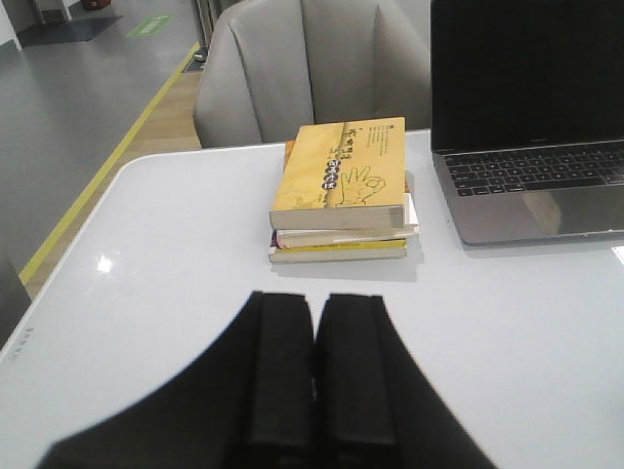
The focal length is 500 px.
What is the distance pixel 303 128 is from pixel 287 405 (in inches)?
25.09

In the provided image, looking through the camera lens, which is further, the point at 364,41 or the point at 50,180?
the point at 50,180

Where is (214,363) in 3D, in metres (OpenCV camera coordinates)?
(-0.017, 0.022, 0.087)

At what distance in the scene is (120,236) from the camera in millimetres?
642

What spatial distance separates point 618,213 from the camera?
555 mm

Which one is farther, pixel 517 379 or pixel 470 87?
pixel 470 87

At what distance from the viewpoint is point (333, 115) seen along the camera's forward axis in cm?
105.2

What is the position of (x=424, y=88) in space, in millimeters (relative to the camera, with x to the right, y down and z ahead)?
(209, -270, 923)

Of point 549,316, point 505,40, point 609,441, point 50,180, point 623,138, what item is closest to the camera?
point 609,441

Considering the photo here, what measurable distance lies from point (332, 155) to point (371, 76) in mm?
449

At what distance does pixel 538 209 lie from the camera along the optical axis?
0.58 metres

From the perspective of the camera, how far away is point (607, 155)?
649 millimetres

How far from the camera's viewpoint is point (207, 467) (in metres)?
0.07

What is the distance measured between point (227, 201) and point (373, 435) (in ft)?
2.05

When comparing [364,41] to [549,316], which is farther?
[364,41]

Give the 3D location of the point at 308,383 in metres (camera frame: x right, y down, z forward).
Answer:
(-0.001, 0.025, 0.085)

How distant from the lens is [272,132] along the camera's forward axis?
1.03m

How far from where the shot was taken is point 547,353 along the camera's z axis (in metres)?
0.43

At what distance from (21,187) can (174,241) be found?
2107 millimetres

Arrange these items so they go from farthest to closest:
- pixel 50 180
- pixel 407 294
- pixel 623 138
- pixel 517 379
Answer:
pixel 50 180, pixel 623 138, pixel 407 294, pixel 517 379

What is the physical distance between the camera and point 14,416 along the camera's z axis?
44.5 cm

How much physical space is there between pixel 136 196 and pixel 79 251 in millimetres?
124

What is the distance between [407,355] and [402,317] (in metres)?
0.40
